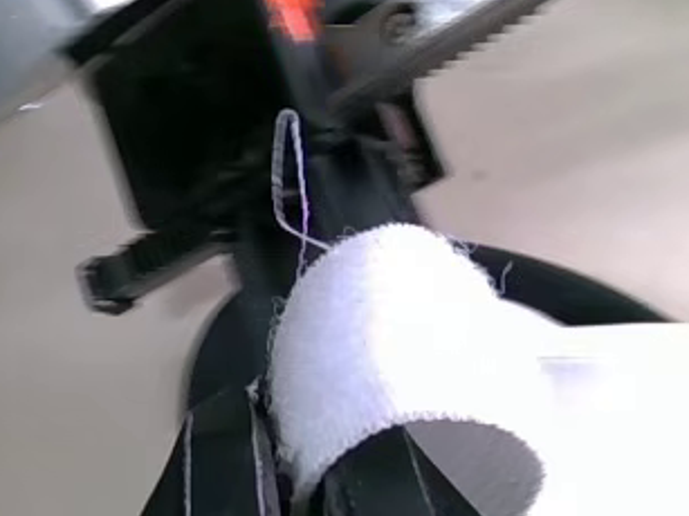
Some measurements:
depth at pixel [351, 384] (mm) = 73
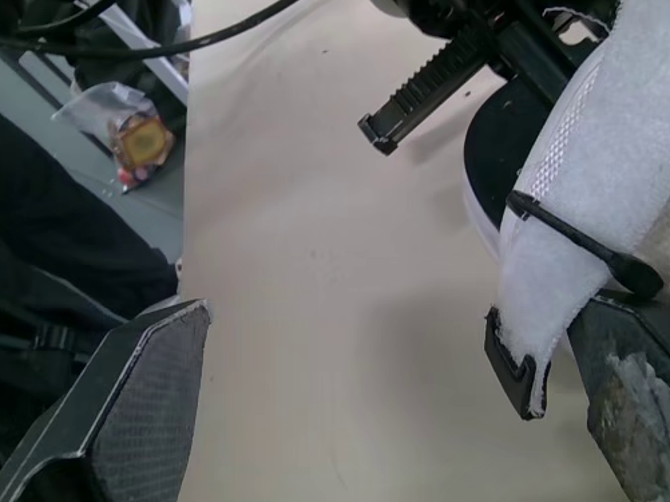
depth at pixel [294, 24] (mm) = 266
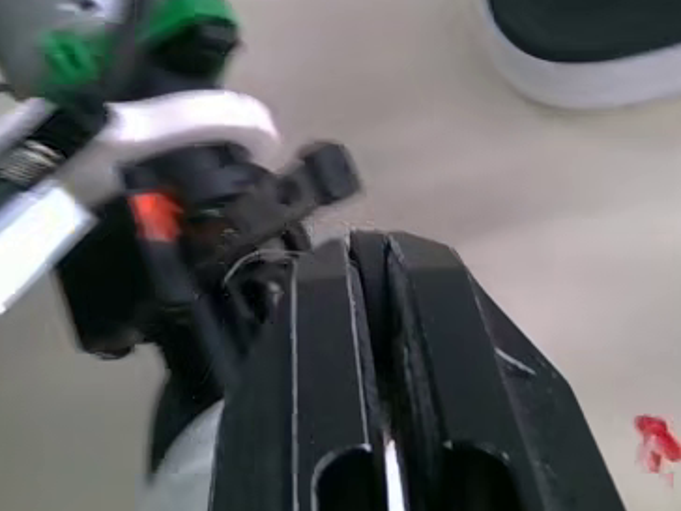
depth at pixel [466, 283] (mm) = 79
